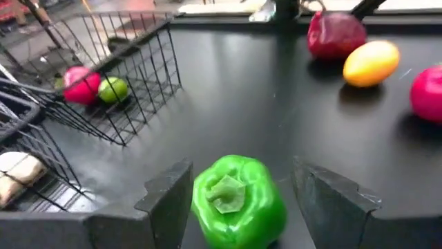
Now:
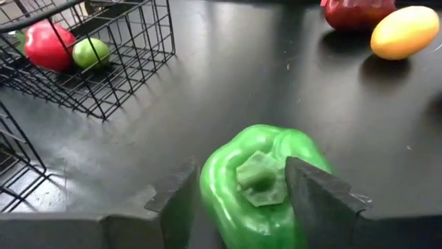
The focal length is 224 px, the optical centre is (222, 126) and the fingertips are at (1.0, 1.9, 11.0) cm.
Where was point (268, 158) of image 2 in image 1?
[233, 180]
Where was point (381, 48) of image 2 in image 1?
[351, 78]
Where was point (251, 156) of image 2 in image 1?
[222, 179]
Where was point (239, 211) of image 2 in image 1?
[212, 217]
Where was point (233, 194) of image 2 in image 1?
[209, 205]
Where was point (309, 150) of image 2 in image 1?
[261, 175]
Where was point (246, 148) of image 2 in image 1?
[219, 172]
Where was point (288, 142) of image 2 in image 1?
[247, 169]
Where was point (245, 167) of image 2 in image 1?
[217, 186]
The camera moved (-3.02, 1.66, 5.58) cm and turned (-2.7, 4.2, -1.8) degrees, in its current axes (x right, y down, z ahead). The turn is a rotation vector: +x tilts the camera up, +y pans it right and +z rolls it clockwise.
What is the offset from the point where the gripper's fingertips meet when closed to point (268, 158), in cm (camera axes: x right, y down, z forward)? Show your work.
In image 1: (233, 180)
Lens distortion: small
Without the rotation = (233, 180) rotated by (2.7, -4.2, 1.8) degrees = (215, 169)
Shift in x = 215 - 268 = -53 px
Pixels from centre = 215 - 222 = -7 px
Depth = (focal length · move right - pixels from centre · move ahead) / shift = (224 · (-3.02) - (-7) · 5.58) / (-53) = (-676.48 - (-39.06)) / (-53) = -637.42 / (-53) = 12.0 cm
Right of the camera = (x - centre x) · depth / focal length = (268 - 222) · 12.0 / 224 = 2.5 cm
Down from the camera = (y - centre y) · depth / focal length = (158 - 126) · 12.0 / 224 = 1.7 cm
Offset = (right, down, depth) - fingertips = (2.5, 1.7, 12.0) - (1.0, 1.9, 11.0) = (1.5, -0.2, 1.0) cm
Between the fingers? maybe
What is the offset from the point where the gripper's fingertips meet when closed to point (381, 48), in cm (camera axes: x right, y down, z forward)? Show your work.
In image 1: (351, 78)
Lens distortion: small
Without the rotation = (351, 78) rotated by (2.7, -4.2, 1.8) degrees = (333, 73)
Shift in x = 333 - 381 = -48 px
Pixels from centre = 333 - 222 = 111 px
Depth = (focal length · move right - pixels from centre · move ahead) / shift = (224 · (-3.02) - 111 · 5.58) / (-48) = (-676.48 - 619.38) / (-48) = -1295.86 / (-48) = 27.0 cm
Right of the camera ≈ 19.3 cm
Down from the camera ≈ -9.6 cm
Offset = (right, down, depth) - fingertips = (19.3, -9.6, 27.0) - (1.0, 1.9, 11.0) = (18.3, -11.5, 16.0) cm
Between the fingers? no
